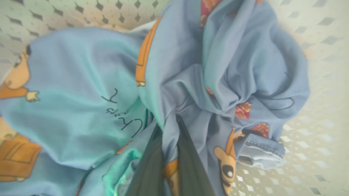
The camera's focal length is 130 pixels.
- What is the depth value of point <308, 8>? Roughly is fine. Tell me briefly.
- Its depth is about 7 centimetres.
- Find which of point <319, 49> and point <305, 176> lies farther from the camera. Tell me briefly.
- Looks like point <305, 176>.
- Point <316, 97> is how far from the camera? Roughly is fine. Tell me briefly.
- About 9 centimetres from the camera.
- Calculate the distance from point <308, 8> to point <296, 127>. Roughly is fine. Tell me briefly.
- I get 9 centimetres.
- In this image, which is closer: point <321, 54> or point <304, 120>? Tell me briefly.
- Point <321, 54> is in front.
- What's the z-distance of point <296, 127> from the camera? Roughly is fine. Tell me briefly.
- The depth is 11 centimetres.
- How much distance lies between point <304, 120> and point <316, 97>, point to point? Roughly is fine. Tell me briefly.
- Approximately 2 centimetres.
